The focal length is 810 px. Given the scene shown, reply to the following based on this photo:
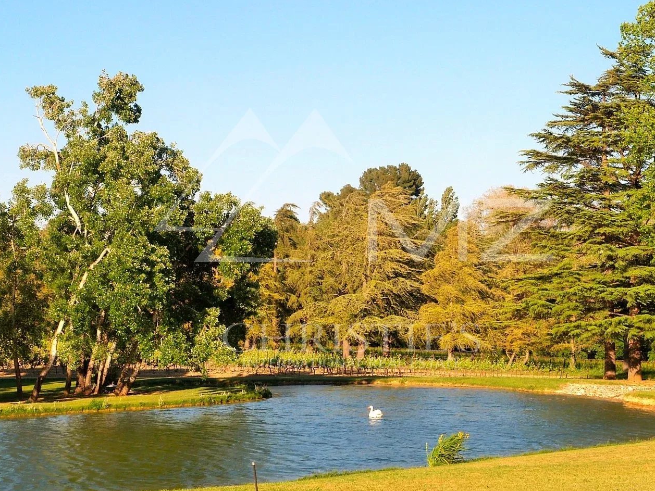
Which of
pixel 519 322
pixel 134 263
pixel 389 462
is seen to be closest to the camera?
pixel 389 462

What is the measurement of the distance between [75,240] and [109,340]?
5.52 meters

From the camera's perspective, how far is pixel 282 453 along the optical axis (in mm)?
26766

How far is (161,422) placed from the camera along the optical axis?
110ft

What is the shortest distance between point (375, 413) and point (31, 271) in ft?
59.1

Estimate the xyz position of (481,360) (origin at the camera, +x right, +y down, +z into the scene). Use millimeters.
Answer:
(12154, 9060, 63383)

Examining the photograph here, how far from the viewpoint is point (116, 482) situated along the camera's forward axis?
21.8 meters

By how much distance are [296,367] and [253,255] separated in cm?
2069

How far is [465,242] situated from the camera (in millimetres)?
64055

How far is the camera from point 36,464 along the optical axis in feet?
79.9

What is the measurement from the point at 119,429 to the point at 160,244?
1132 cm

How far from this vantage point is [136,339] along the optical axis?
3927cm

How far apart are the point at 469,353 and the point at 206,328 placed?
34.9m

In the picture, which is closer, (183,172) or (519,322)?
(183,172)

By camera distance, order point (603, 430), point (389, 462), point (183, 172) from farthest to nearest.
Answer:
point (183, 172) > point (603, 430) > point (389, 462)

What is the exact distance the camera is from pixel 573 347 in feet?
182

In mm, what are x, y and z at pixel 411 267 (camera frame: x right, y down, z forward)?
(7514, 2005, 71879)

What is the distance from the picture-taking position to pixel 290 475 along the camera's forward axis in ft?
75.2

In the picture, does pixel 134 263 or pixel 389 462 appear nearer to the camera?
pixel 389 462

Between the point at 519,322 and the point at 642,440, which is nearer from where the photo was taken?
the point at 642,440

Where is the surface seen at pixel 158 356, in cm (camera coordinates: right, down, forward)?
(-798, 524, 3836)

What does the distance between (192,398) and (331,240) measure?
34771 mm

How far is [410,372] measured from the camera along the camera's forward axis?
2279 inches
